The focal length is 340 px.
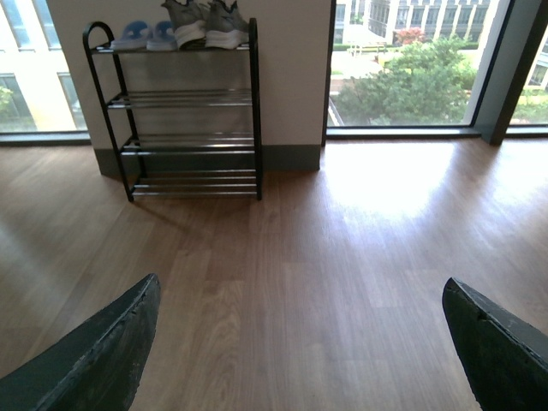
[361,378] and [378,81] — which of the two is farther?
[378,81]

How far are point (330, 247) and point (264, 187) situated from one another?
15.75 inches

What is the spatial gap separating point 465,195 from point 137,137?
48.04 inches

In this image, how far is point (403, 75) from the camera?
1527 millimetres

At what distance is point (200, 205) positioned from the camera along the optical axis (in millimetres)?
1184

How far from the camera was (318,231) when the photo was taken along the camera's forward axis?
1.048 metres

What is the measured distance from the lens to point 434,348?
27.50 inches

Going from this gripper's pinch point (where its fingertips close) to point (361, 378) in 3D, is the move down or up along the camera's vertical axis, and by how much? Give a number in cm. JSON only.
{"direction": "down", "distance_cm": 30.3}

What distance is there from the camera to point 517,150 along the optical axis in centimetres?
153.2

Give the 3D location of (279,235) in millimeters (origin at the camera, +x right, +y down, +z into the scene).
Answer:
(16, 80, 1035)

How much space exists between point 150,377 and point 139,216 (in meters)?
0.602

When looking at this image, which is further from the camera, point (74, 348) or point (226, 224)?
point (226, 224)

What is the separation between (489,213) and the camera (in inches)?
43.81

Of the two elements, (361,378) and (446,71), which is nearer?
(361,378)

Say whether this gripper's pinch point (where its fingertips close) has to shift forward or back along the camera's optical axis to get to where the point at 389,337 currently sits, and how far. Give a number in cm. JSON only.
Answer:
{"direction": "forward", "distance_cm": 62.5}

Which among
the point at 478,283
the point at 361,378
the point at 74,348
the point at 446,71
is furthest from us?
the point at 446,71

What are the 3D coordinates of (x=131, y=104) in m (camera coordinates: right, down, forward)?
(-0.487, -0.360, 1.158)

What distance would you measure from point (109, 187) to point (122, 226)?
0.961ft

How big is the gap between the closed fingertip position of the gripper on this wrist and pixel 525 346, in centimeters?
5.4

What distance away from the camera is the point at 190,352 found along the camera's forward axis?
70.4 centimetres

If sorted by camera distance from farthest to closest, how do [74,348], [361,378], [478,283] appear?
1. [478,283]
2. [361,378]
3. [74,348]

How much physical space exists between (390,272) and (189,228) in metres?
0.610

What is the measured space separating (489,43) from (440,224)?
0.936m

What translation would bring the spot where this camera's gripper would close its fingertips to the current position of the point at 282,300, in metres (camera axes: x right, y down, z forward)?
(0.011, 0.198, 0.721)

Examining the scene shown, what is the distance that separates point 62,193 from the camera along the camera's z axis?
126.5cm

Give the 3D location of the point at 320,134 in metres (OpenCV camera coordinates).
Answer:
(0.172, -0.280, 1.265)

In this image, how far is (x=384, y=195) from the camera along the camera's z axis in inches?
47.98
